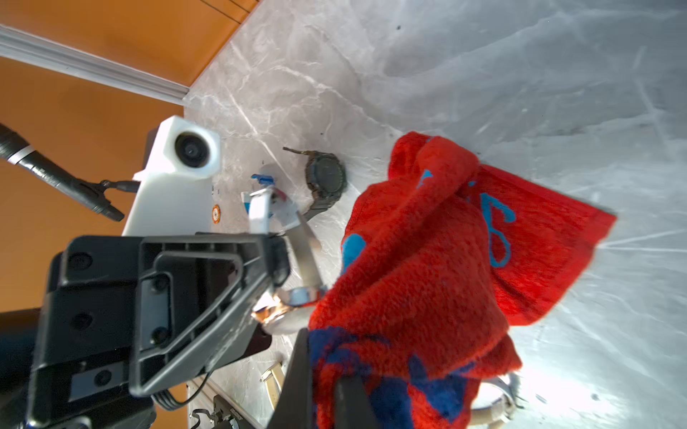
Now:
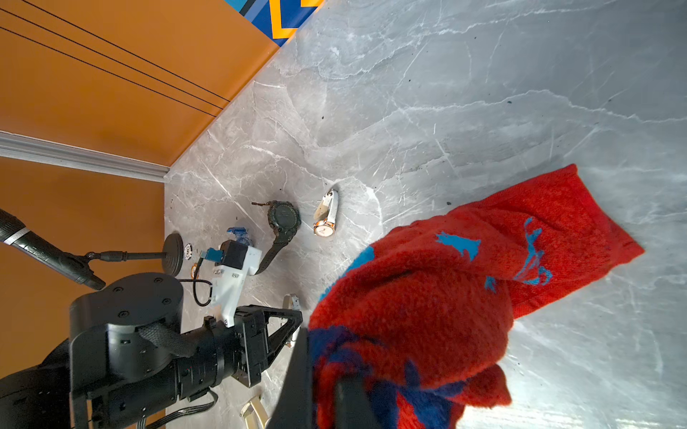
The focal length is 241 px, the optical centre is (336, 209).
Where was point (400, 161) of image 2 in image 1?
[538, 115]
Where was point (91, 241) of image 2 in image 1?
[103, 167]
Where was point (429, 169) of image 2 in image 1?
[602, 137]
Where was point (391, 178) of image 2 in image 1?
[514, 143]
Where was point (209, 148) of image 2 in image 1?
[232, 67]
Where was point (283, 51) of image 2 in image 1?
out of view
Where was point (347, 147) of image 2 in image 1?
[437, 81]
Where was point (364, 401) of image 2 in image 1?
on the gripper
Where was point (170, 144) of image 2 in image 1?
[187, 58]
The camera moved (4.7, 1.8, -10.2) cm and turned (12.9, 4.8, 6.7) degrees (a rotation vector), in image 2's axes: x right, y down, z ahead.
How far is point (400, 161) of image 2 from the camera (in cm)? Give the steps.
Match in image 1: (538, 115)
Lens distortion: small
Without the rotation = (538, 115) rotated by (-12.9, -4.8, -6.7) degrees = (487, 158)
Shift in x = 487 − 400 = 87 px
Pixels from centre = 487 − 336 = 151 px
Depth = (focal length × move right − pixels from centre × move ahead) / shift = (241 × 4.7 − 151 × (-10.2)) / 87 = (1132.7 − (-1540.2)) / 87 = 2672.9 / 87 = 30.7 cm
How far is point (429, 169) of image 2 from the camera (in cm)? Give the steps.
Match in image 1: (602, 137)
Lens distortion: small
Without the rotation = (602, 137) rotated by (-12.9, -4.8, -6.7) degrees = (544, 171)
Shift in x = 544 − 429 = 115 px
Pixels from centre = 544 − 336 = 208 px
Depth = (focal length × move right − pixels from centre × move ahead) / shift = (241 × 4.7 − 208 × (-10.2)) / 115 = (1132.7 − (-2121.6)) / 115 = 3254.3 / 115 = 28.3 cm
